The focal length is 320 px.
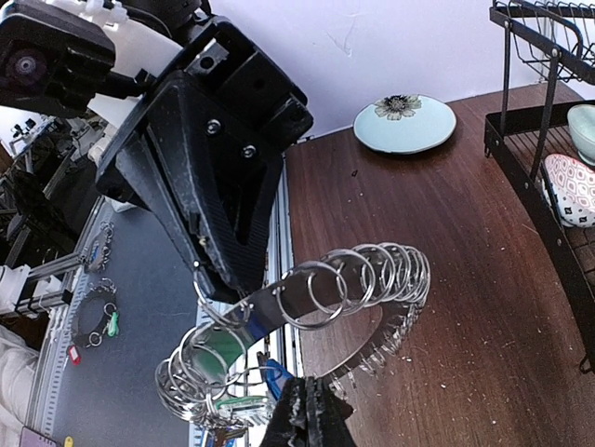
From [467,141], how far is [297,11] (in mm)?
400

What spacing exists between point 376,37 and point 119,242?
706mm

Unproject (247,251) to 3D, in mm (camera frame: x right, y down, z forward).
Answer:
(-18, 10, 104)

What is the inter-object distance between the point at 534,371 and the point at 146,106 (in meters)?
0.407

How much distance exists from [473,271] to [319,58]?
1.620ft

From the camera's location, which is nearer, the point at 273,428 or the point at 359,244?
the point at 273,428

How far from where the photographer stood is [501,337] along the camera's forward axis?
29.2cm

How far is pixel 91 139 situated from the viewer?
106.7cm

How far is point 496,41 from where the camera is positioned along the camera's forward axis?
1.780 feet

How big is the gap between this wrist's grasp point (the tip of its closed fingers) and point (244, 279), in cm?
4.1

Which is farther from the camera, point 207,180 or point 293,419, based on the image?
point 207,180

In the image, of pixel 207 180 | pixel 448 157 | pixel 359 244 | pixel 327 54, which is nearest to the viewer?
pixel 207 180

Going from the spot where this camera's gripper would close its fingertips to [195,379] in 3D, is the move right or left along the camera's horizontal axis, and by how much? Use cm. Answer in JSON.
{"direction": "left", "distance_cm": 4.0}

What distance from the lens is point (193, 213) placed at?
0.095 meters

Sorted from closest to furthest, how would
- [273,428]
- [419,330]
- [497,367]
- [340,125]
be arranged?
[273,428] < [497,367] < [419,330] < [340,125]

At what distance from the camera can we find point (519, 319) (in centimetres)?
29.5

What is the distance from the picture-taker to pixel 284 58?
58.7 cm

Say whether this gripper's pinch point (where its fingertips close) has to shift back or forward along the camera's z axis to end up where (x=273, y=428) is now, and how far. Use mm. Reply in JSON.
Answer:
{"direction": "back", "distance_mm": 28}

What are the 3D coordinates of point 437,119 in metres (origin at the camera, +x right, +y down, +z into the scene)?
(0.257, -0.191, 0.541)

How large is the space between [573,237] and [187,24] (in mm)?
472

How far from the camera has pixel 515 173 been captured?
1.207 feet

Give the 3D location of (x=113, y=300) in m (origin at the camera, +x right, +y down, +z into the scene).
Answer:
(-0.359, 0.152, 0.517)

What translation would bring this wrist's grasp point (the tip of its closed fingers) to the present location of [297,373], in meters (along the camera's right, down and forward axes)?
(-0.007, 0.128, 0.256)

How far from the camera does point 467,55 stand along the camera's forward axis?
572mm

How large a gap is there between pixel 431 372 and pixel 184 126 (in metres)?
0.335

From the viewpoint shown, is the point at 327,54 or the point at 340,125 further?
the point at 340,125

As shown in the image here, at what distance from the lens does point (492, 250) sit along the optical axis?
0.363 meters
